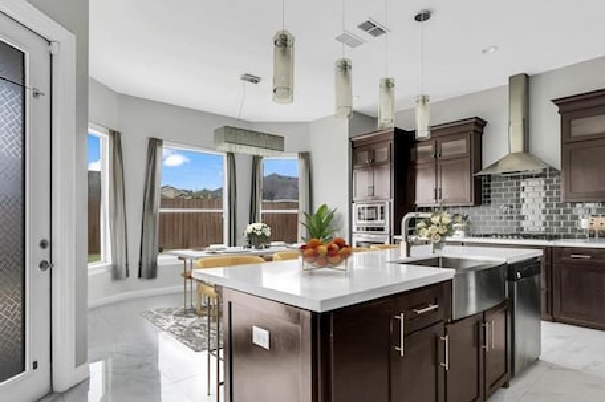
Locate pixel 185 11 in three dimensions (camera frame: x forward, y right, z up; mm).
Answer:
(3457, -1013, 1664)

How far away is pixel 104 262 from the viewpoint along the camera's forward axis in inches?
218

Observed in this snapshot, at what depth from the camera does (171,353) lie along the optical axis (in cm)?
331

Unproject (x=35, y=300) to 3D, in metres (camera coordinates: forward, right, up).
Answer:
(2.45, -1.67, -0.63)

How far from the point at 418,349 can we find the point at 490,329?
2.79 feet

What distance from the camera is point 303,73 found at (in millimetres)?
4877

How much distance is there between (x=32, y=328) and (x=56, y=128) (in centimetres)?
130

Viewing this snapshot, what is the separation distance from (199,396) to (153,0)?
3.14m

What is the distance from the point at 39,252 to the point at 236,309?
1.61 m

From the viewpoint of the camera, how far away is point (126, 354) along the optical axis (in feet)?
10.8

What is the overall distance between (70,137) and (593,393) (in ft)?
12.9

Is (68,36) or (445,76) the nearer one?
(68,36)

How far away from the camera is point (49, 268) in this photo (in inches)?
101

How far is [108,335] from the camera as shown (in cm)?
388

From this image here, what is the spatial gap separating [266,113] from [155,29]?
3.00 metres

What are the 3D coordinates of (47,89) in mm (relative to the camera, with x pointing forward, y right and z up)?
(2624, -1657, 722)

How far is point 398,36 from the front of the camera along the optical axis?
3756 mm

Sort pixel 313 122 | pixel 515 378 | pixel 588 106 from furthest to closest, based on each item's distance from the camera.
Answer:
pixel 313 122, pixel 588 106, pixel 515 378

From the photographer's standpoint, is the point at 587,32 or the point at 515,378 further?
the point at 587,32

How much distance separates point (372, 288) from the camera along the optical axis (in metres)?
1.38

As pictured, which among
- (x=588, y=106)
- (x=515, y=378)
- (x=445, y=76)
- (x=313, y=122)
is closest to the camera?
(x=515, y=378)

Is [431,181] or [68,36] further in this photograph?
[431,181]

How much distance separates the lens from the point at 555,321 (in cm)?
381
